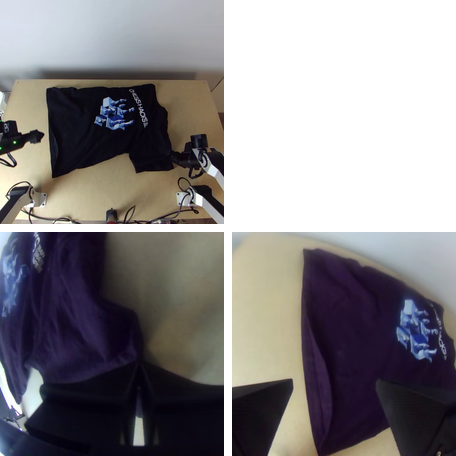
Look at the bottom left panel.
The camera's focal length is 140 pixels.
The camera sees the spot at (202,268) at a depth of 8.2 cm.
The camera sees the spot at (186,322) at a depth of 9.9 cm.
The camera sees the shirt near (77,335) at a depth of 15.9 cm.
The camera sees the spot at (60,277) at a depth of 14.6 cm.
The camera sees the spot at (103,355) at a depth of 14.1 cm.
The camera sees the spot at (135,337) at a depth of 12.2 cm.
